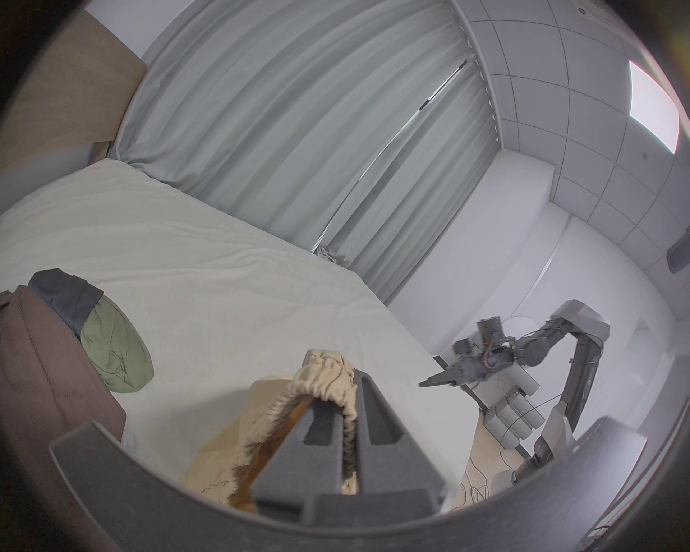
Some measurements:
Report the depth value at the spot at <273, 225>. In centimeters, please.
116 centimeters
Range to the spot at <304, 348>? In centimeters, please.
48 centimeters
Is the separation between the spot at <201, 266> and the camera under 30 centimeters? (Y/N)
N
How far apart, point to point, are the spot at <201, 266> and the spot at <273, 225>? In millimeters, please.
778 millimeters
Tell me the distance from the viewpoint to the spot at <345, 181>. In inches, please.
47 inches
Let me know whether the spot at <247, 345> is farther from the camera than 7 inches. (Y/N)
Y
